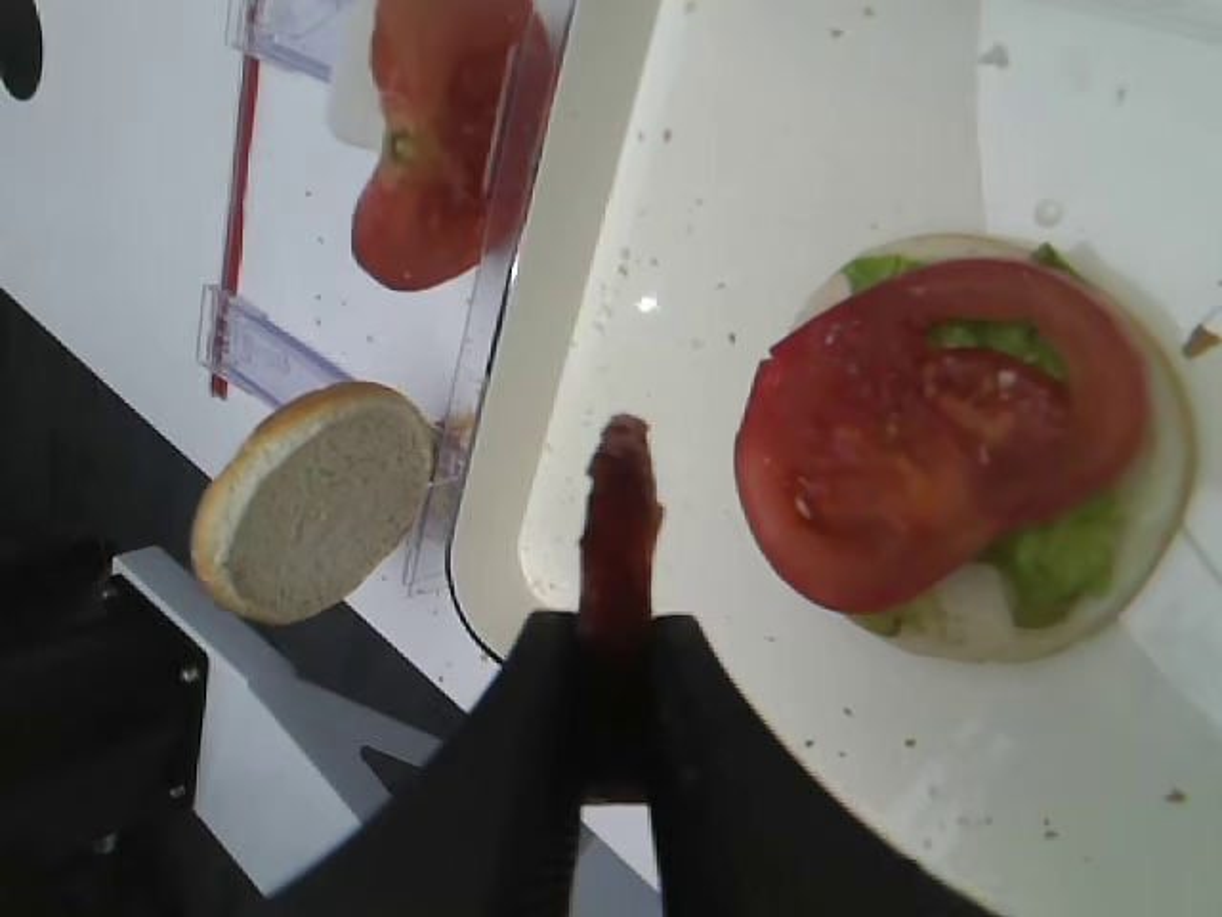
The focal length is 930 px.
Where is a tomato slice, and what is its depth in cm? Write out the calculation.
Position in the image: (888, 453)
Edge pixels: (751, 523), (1108, 315)
Span in pixels = √((1108 - 751)² + (523 - 315)²) = 413 px
True span ≈ 8.8 cm
Depth = focal length · true span / span in pixels = 930 · 8.8 / 413 = 19.8 cm
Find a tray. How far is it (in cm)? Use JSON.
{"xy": [739, 144], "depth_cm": 24.5}
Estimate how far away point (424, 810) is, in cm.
7.5
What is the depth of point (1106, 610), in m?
0.195
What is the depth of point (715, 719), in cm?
9.0
